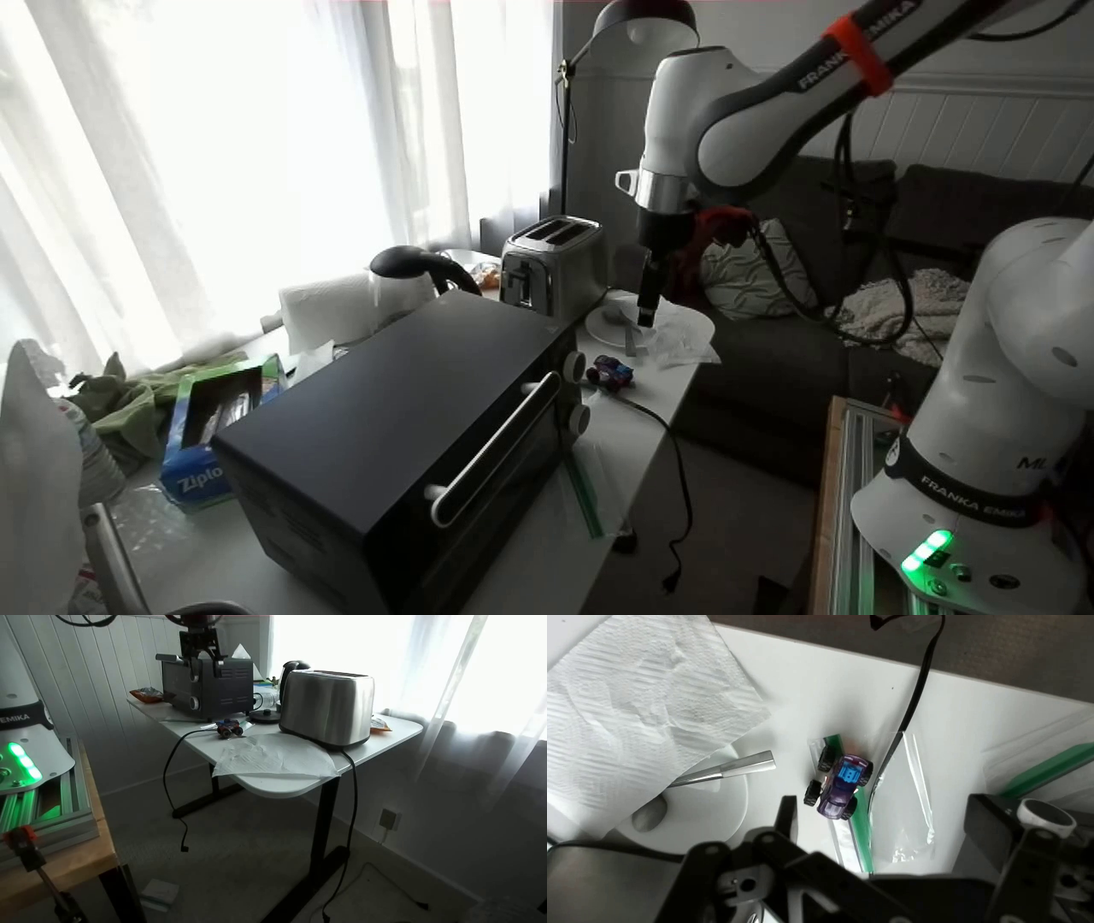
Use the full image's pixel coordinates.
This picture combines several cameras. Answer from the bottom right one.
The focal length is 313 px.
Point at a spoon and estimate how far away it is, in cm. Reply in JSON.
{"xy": [735, 768], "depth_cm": 31.9}
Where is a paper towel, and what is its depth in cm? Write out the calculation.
Location: (641, 692)
Edge pixels: (577, 642), (674, 779)
Span in the image = sqrt((674 - 577)**2 + (779 - 642)**2) = 168 px
Real span ~ 15.5 cm
Depth = focal length * real span / span in the image = 313 * 15.5 / 168 = 28.9 cm
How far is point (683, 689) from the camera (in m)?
0.30
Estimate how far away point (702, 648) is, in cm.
29.2
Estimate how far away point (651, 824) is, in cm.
35.3
